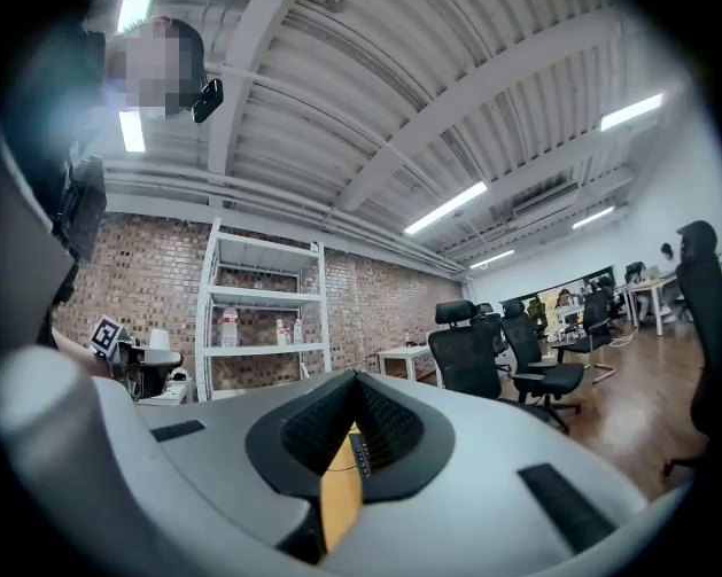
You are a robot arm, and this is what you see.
**Question:** Tell me which of the surface at 494,386 and the surface at 354,361 is more distant from the lens.
**Answer:** The surface at 354,361

**Question:** What is the depth value of the surface at 449,312 in m?
**Answer:** 1.18 m

**Question:** how far away is the surface at 503,248 from the camera in this shot
Report lengths in m.
**Answer:** 3.45 m

**Question:** The surface at 250,297 from the surface at 449,312, distance in m?
**Answer:** 1.47 m

**Question:** Give me the depth of the surface at 293,357. Report lengths in m.
**Answer:** 1.71 m

